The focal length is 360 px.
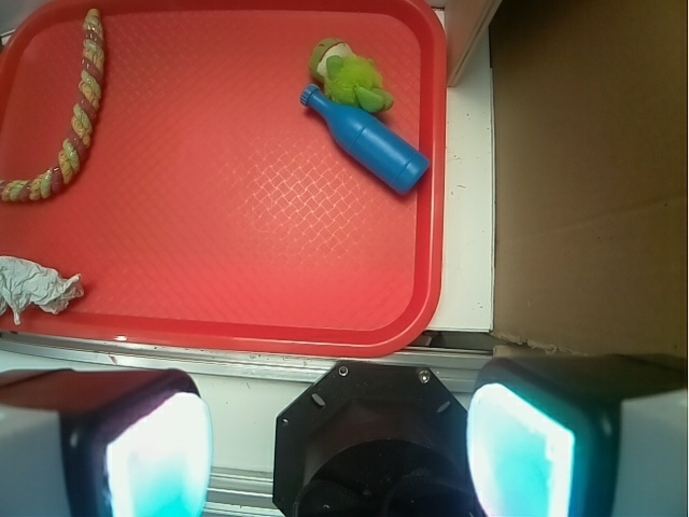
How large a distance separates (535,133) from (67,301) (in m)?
0.371

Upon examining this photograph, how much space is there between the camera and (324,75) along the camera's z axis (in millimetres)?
270

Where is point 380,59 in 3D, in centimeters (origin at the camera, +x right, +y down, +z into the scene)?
(4.6, -17.5, 29.8)

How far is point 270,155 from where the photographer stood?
293mm

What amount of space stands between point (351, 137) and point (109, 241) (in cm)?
21.6

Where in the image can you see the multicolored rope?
[75,120]

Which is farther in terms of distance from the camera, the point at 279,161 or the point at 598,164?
the point at 279,161

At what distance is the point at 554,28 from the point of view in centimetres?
21.0

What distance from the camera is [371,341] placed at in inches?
10.87

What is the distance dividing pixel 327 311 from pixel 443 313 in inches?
3.68

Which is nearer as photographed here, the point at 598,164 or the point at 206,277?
the point at 598,164

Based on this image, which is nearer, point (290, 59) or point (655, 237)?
point (655, 237)

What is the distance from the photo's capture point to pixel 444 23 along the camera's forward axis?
298 mm

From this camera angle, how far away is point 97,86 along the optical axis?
28.6 cm

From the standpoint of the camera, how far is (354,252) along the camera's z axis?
0.943 feet

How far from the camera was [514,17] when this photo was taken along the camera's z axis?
0.258 m

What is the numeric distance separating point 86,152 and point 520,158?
35.2cm

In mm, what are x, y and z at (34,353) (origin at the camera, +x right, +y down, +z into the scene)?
(-252, 78, 286)
